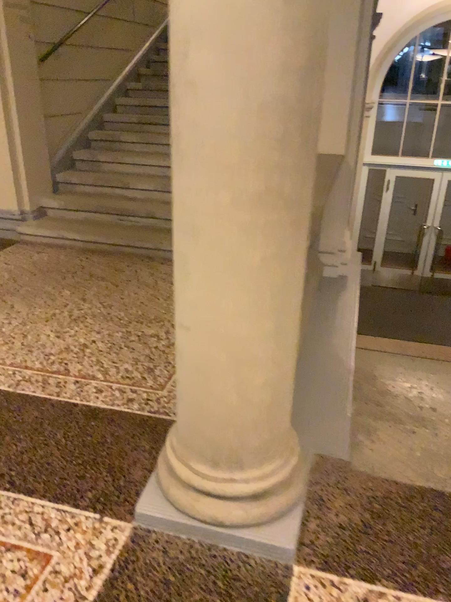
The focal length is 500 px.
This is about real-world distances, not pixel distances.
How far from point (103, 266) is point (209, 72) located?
9.53 ft

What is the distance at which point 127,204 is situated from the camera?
14.4ft

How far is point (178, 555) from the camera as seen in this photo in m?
1.56

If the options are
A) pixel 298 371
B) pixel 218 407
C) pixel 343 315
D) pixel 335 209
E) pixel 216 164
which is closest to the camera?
pixel 216 164

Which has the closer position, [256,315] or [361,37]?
[256,315]

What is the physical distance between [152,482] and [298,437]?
0.62 m

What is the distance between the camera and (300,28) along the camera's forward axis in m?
1.07

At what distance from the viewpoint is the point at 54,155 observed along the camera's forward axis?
4.59 m

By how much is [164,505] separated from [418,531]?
847mm

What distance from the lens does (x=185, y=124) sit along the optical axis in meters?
1.22

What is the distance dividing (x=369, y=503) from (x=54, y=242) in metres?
3.38

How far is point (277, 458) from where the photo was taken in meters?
1.57

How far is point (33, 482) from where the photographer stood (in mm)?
1817

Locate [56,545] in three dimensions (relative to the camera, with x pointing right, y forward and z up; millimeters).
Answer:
(-530, 1580, -790)

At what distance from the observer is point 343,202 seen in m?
3.60

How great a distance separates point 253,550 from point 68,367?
1395 millimetres

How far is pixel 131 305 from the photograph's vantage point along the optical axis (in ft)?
10.6

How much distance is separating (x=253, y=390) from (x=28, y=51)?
12.5ft

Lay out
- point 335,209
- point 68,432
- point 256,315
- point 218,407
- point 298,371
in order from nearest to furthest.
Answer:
point 256,315, point 218,407, point 68,432, point 298,371, point 335,209

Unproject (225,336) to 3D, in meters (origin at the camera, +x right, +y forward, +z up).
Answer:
(0.00, 1.37, -0.11)

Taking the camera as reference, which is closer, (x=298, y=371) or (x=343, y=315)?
(x=298, y=371)

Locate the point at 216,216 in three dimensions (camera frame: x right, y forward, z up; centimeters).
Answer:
(-2, 126, 20)

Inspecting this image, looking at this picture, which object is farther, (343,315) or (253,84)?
(343,315)
